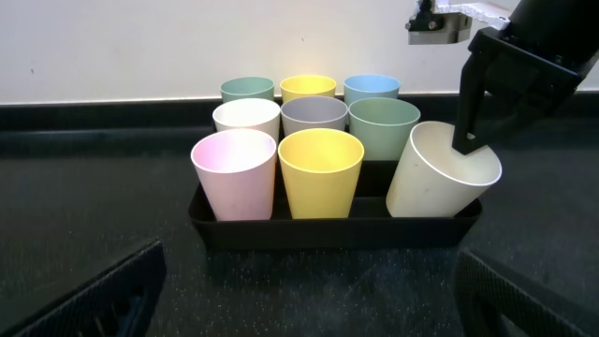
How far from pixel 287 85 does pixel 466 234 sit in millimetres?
329

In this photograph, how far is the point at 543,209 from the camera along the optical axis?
0.348 meters

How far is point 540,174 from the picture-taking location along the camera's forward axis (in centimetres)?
40.5

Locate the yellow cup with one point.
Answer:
(320, 170)

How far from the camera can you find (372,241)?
11.63 inches

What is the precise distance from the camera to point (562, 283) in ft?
0.875

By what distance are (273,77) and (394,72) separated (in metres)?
0.220

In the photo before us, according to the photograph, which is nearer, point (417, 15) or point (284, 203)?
point (417, 15)

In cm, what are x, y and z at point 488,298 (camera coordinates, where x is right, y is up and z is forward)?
(4.7, -3.1, 7.2)

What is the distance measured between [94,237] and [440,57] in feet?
1.939

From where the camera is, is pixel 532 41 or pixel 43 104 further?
pixel 43 104

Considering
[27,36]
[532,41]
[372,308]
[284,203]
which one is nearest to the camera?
[532,41]

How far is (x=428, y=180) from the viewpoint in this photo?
0.261 metres

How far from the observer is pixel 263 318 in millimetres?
248

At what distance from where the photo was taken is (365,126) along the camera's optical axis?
35.2 cm

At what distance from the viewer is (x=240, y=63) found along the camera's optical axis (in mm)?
543

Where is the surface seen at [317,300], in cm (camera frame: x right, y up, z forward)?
(2.0, -11.2, 26.0)

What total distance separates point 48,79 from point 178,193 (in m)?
0.398
